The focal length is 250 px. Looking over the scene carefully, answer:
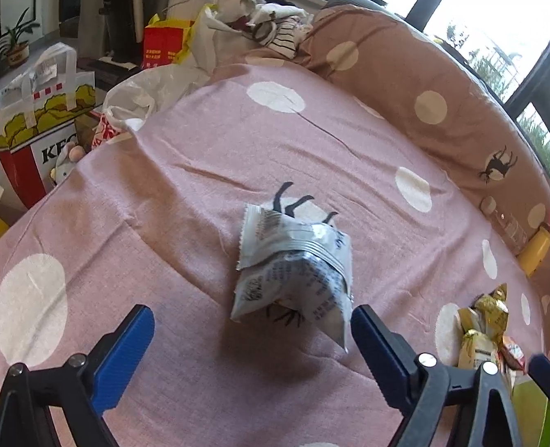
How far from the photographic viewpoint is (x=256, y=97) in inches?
10.03

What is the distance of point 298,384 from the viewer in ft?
0.406

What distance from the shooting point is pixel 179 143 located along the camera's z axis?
0.183 m

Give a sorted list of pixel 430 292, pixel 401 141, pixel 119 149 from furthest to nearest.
pixel 401 141
pixel 430 292
pixel 119 149

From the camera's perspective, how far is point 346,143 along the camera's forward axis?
0.876 ft

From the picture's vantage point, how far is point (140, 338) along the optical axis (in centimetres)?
8.7

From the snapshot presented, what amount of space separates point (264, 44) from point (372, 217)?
0.358m

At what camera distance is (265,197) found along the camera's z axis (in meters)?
0.186

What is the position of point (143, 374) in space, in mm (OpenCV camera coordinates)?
(-65, 75, 97)

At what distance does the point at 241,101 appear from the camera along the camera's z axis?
24.2cm

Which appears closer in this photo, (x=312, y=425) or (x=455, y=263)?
(x=312, y=425)

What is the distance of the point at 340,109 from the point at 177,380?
34.9 centimetres

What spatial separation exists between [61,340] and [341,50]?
530 millimetres

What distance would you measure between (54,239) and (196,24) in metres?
0.452

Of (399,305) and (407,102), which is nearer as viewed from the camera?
(399,305)

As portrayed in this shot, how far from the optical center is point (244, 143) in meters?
0.208

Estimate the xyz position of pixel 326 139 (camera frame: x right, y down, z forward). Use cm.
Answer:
(5.6, -9.0, 25.7)

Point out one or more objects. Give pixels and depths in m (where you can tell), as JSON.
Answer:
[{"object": "yellow packets", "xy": [490, 331]}, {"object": "KFC bag", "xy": [38, 125]}, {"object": "crumpled silver snack packet", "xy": [294, 273], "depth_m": 0.115}, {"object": "brown dotted headboard cushion", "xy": [440, 105], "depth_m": 0.368}, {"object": "pink dotted bedspread", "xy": [173, 199], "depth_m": 0.141}, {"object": "green box", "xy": [535, 421]}]
